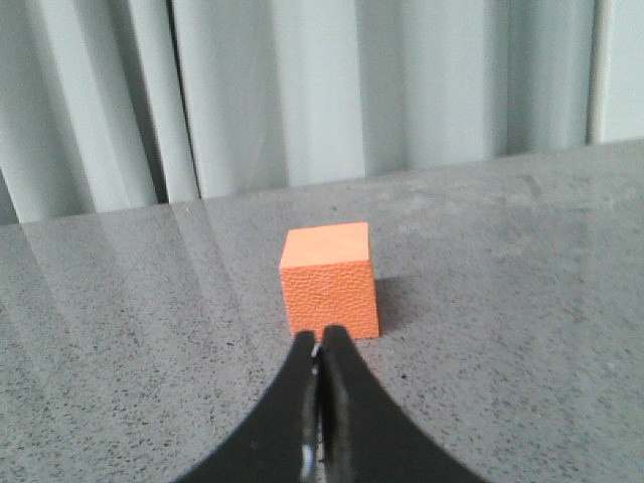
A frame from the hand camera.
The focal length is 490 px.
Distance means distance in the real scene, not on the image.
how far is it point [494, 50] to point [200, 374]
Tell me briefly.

It comes to 514mm.

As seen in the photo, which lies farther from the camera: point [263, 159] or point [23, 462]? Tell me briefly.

The more distant is point [263, 159].

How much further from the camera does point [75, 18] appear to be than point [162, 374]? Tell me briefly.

Something like 260mm.

